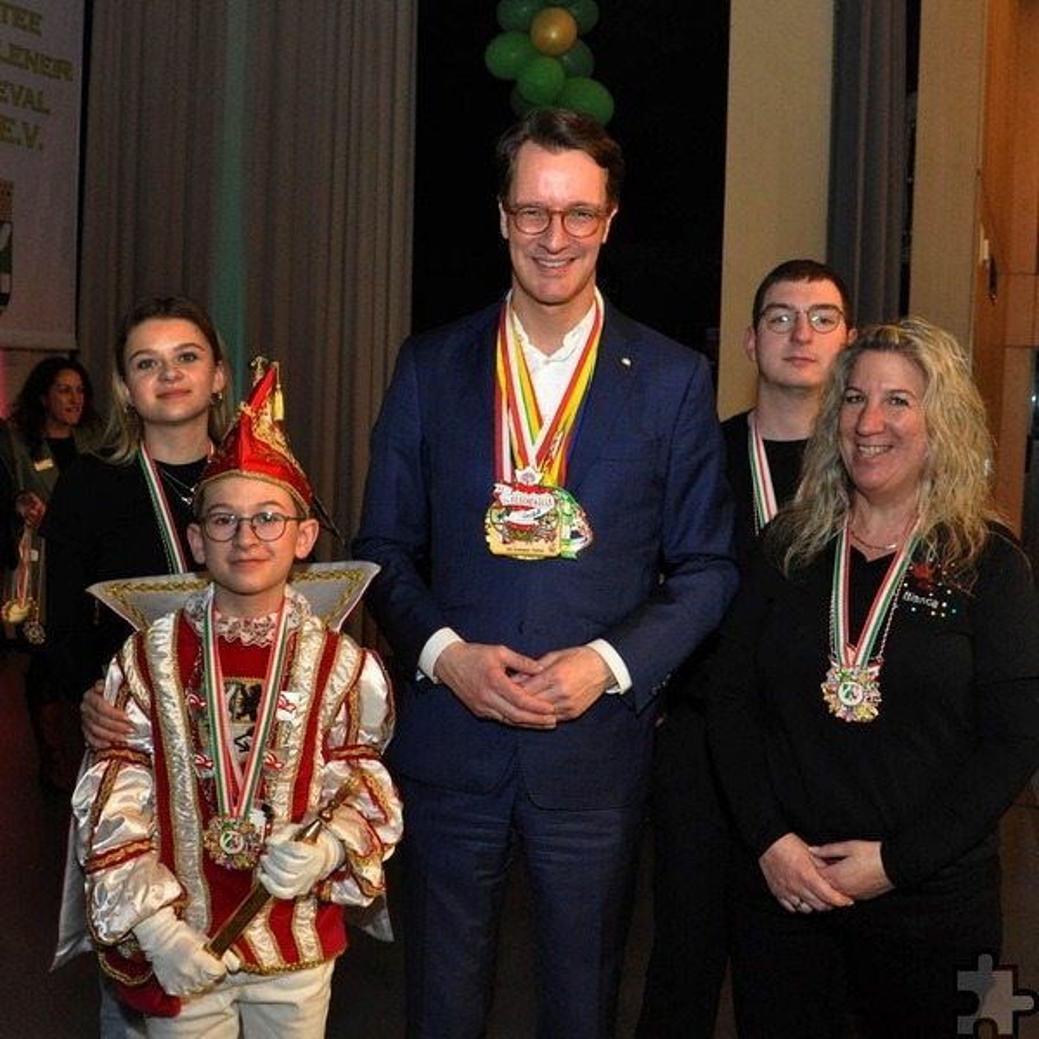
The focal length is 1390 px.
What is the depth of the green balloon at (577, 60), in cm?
647.7
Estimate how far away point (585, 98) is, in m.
6.355
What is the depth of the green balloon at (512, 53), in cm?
644.1
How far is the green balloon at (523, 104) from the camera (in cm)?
657.0
